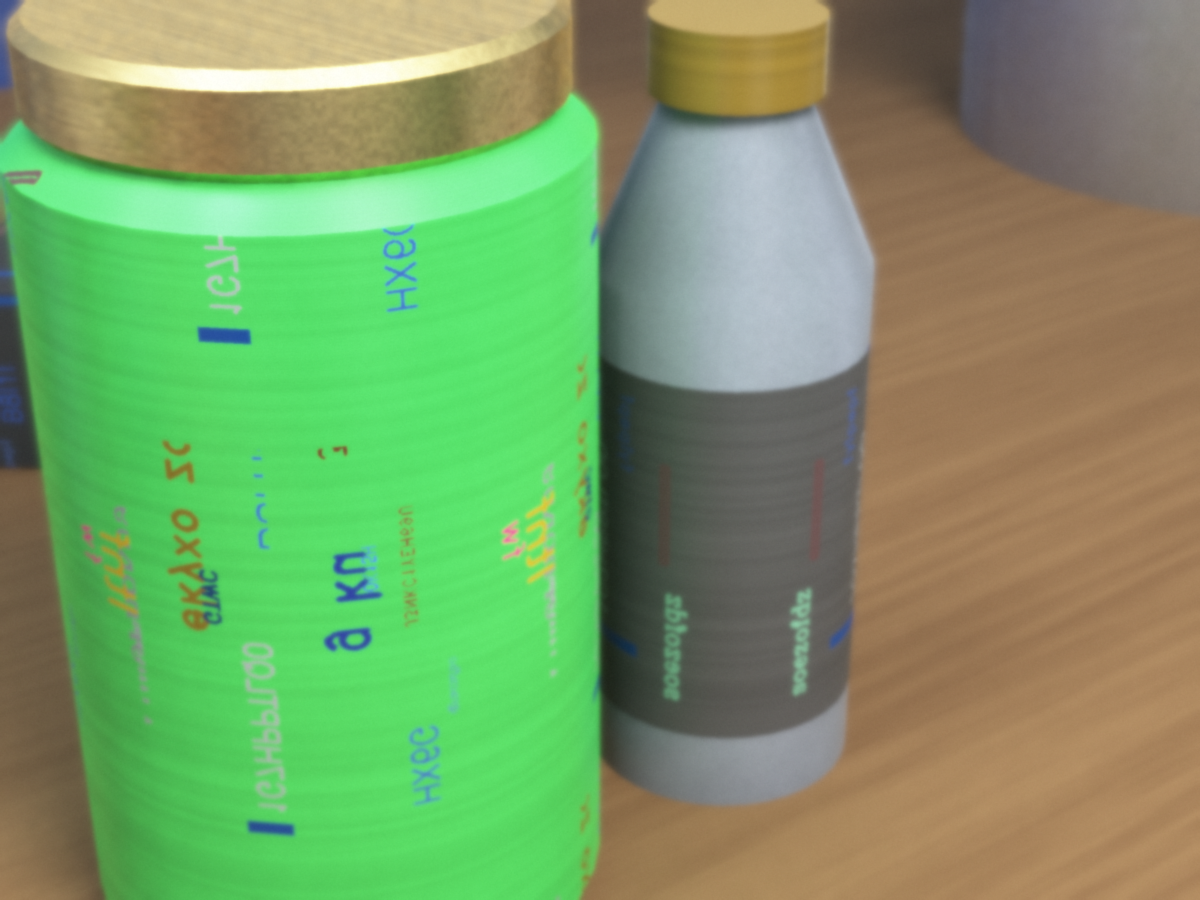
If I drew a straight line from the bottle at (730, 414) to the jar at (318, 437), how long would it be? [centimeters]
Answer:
8.8
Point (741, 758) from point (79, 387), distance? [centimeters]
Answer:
14.6
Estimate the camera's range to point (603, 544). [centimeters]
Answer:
35.9
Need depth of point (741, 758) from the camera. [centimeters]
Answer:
36.3
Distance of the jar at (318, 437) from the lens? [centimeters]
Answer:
26.8
